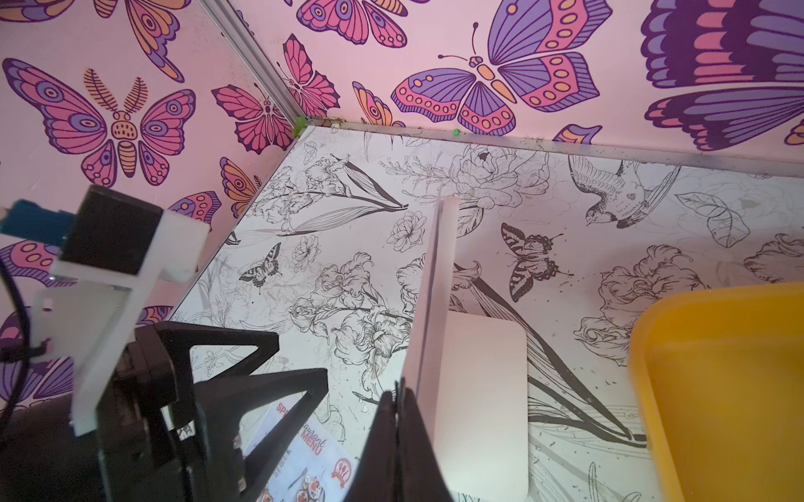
Your fingertips get to the white photo-printed paper menu at (316, 467) if you move the hand 8.7 cm to the left, 25.5 cm down and 11.4 cm forward.
For the fingertips to be even with the yellow tray at (716, 361), the arm must advance 10.9 cm.
Horizontally, the yellow tray at (716, 361) is offset from the gripper to the right.
